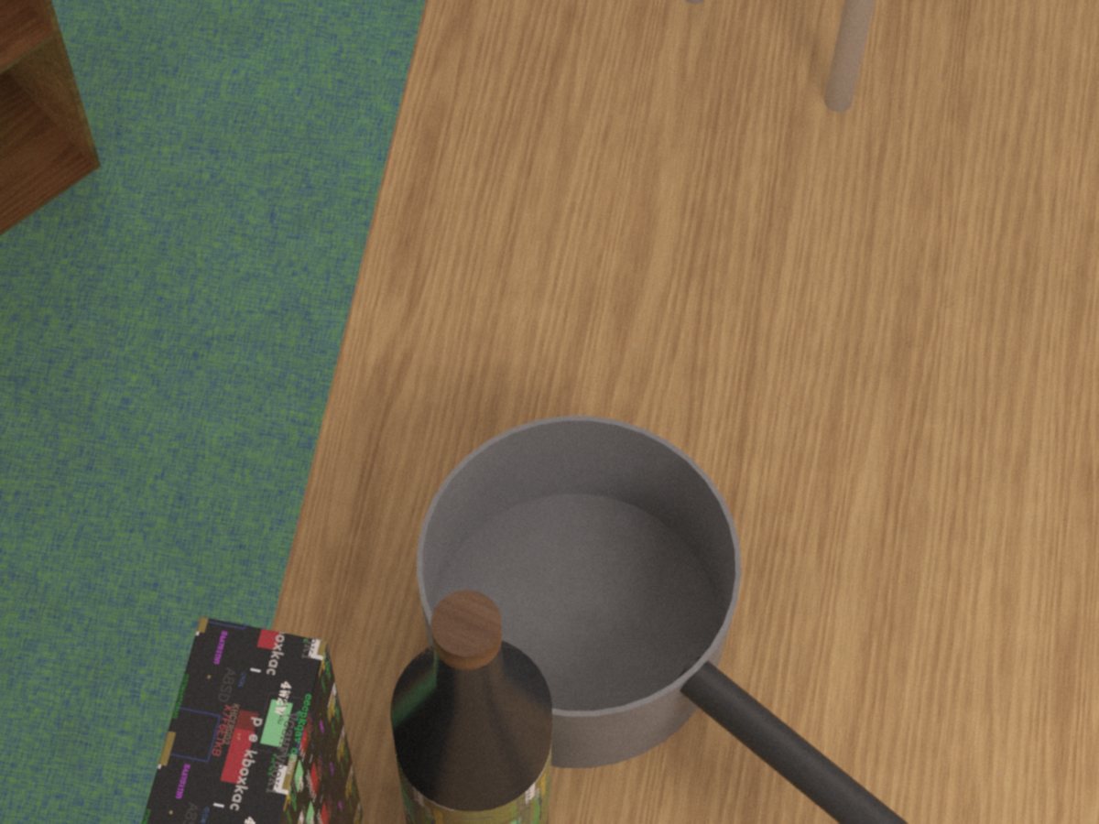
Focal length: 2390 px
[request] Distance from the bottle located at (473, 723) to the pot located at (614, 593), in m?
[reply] approx. 0.28 metres
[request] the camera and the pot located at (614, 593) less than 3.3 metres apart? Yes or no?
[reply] yes
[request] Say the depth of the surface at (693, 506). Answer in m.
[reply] approx. 1.31 metres
